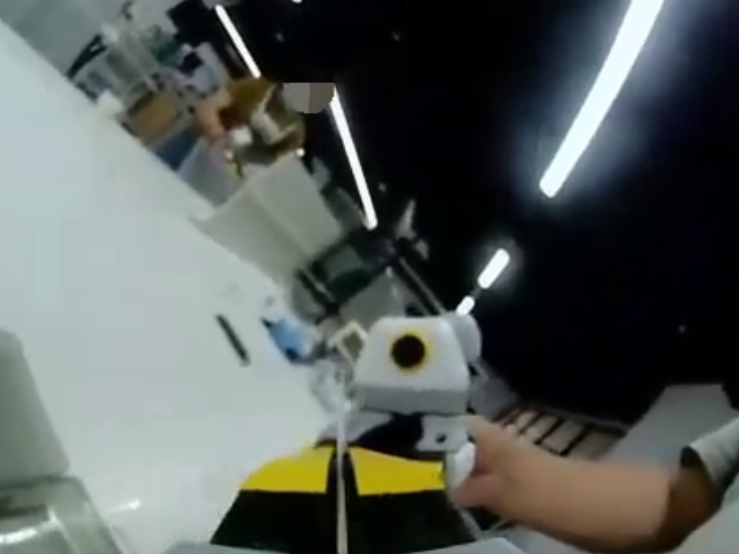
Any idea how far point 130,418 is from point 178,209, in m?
0.81
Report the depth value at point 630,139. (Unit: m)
2.02
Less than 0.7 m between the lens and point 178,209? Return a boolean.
False
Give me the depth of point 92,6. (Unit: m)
0.67
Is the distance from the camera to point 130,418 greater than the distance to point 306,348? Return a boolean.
False
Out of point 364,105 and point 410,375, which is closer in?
point 410,375
